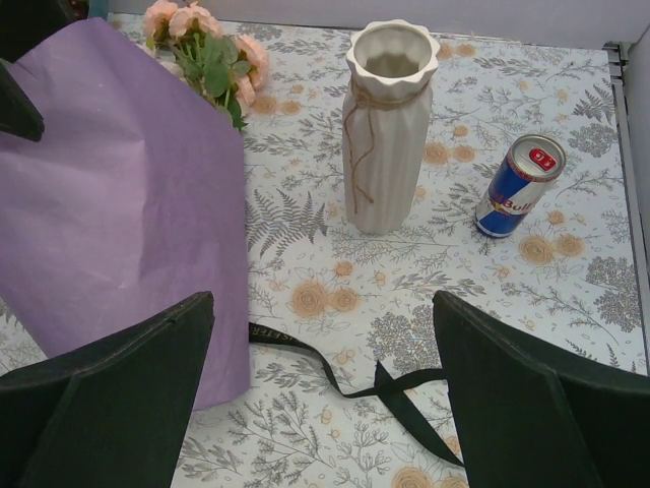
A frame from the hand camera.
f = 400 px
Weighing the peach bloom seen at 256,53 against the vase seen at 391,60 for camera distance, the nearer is the vase.
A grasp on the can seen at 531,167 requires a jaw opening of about 1.9 inches.
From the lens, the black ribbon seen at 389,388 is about 16.6 inches away.
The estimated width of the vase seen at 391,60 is 2.8 inches.
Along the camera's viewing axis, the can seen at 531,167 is 14.7 inches out.
